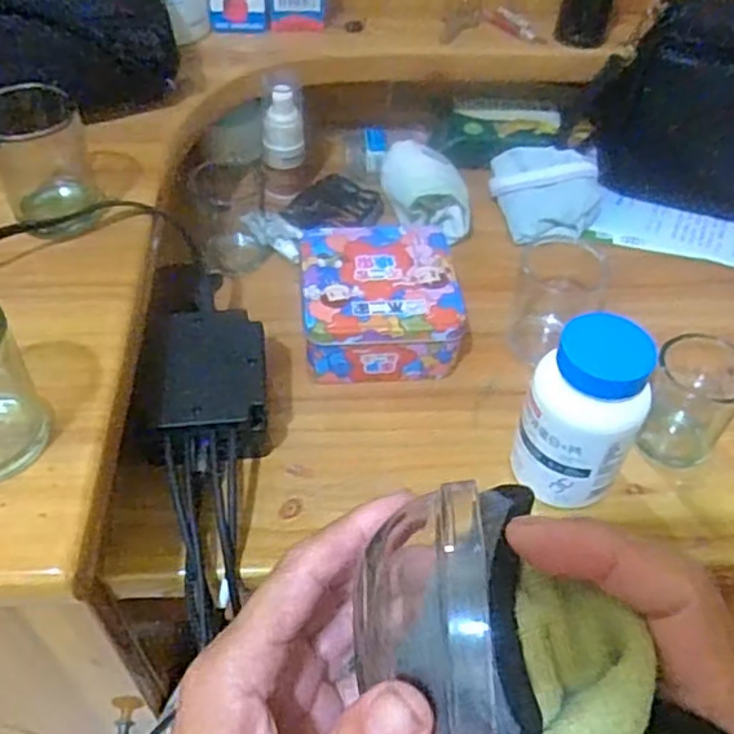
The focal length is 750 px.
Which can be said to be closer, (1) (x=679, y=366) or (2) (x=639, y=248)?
(1) (x=679, y=366)

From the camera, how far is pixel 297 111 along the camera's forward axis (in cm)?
57.1

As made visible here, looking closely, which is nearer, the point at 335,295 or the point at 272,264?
the point at 335,295

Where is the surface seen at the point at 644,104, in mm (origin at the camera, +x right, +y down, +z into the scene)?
(217, -206, 584)

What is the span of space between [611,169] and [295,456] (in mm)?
374

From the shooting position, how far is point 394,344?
46.6 cm

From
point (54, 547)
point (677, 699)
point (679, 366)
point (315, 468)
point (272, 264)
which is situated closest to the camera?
point (677, 699)

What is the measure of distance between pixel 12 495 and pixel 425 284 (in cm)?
27.1

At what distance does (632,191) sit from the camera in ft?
2.047

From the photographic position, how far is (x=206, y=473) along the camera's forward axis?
1.344ft

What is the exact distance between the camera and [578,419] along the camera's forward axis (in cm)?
38.5

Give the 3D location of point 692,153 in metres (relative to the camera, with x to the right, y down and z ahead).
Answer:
(0.256, -0.168, 0.587)

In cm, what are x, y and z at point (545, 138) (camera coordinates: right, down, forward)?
(14.8, -18.9, 61.6)

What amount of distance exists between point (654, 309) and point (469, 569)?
442 mm

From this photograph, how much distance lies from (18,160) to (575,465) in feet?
1.159

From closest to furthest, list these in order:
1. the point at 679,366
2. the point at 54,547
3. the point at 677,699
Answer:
the point at 677,699, the point at 54,547, the point at 679,366

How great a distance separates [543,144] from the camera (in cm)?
61.6

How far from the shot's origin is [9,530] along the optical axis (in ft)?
1.006

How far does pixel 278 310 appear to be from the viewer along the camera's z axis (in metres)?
0.528

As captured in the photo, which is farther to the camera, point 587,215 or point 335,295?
point 587,215

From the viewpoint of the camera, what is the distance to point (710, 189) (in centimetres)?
59.7

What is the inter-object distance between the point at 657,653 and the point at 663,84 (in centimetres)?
50.1

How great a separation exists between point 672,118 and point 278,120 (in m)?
0.305
